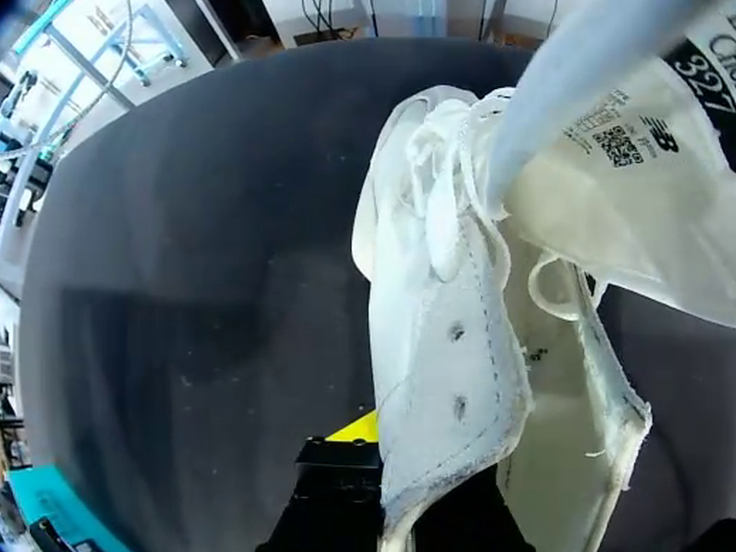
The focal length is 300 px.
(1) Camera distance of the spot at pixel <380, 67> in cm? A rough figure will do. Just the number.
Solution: 23
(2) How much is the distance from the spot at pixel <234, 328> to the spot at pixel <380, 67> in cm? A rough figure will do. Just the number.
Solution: 26
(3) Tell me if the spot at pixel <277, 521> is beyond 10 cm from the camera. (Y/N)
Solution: Y.
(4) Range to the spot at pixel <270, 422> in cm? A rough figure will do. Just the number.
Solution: 18
